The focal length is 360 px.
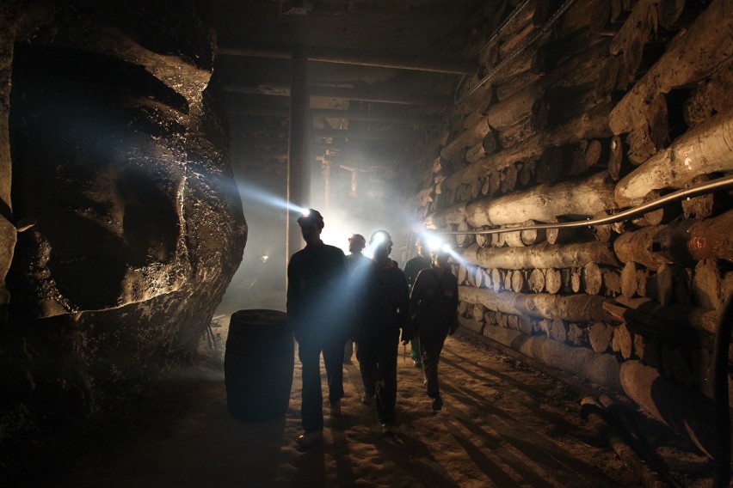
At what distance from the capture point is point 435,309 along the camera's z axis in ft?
14.3

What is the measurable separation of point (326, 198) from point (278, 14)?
15.2 meters

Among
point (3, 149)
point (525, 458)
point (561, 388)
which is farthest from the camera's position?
point (561, 388)

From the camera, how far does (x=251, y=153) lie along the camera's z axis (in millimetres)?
16219

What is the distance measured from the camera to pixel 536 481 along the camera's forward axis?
292 cm

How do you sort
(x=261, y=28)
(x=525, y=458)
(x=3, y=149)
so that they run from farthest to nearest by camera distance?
(x=261, y=28) > (x=525, y=458) > (x=3, y=149)

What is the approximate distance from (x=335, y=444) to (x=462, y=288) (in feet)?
18.4

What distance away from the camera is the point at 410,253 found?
12.8 meters

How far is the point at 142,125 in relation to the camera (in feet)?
12.0

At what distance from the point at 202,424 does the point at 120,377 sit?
0.96 metres

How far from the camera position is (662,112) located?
344 centimetres

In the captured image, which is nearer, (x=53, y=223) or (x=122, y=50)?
(x=53, y=223)

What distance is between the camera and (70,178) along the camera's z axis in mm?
3064

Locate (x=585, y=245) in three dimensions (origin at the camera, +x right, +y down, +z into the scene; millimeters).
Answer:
(2865, 17, 4668)

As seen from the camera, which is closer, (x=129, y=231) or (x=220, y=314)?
(x=129, y=231)

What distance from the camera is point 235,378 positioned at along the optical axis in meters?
3.74

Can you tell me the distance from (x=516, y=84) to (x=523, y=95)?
52 centimetres

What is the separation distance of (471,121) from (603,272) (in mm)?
5002

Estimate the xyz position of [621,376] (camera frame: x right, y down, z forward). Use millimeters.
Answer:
(2843, 1482, 3977)

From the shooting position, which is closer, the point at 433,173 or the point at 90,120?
the point at 90,120

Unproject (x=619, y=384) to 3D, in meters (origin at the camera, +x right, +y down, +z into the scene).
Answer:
(2.87, 1.60, 4.06)

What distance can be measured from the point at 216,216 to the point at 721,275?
212 inches

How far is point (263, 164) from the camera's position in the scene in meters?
18.2
